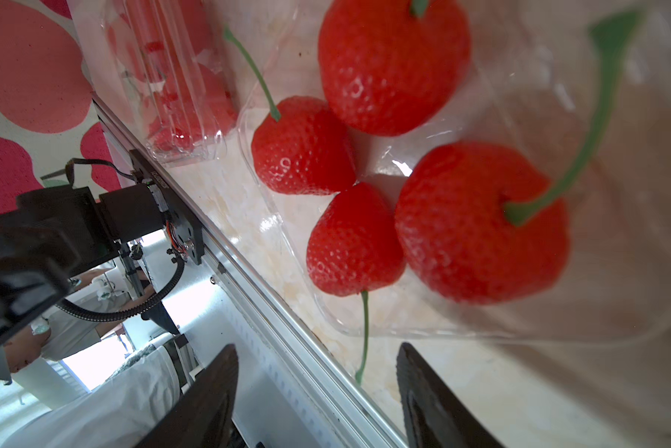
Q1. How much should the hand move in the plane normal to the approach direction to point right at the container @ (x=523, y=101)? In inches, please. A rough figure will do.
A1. right: 2 inches and up: 3 inches

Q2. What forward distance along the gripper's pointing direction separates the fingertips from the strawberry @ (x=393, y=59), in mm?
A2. 6 millimetres

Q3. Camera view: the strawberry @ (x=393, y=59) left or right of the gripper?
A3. right

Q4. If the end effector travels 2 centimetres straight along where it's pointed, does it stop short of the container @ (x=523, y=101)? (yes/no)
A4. no

